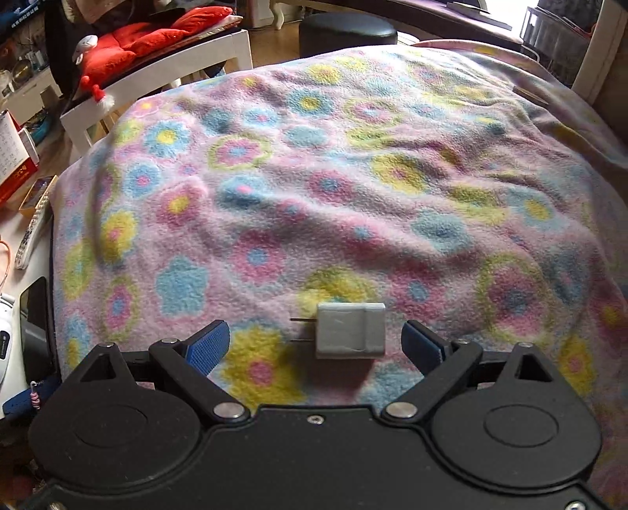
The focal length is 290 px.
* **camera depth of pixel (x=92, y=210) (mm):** 252
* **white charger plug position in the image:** (x=349, y=332)
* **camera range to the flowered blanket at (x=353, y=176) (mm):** 242
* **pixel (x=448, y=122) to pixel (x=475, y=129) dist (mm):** 33
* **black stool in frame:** true
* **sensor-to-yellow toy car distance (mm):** not in the image
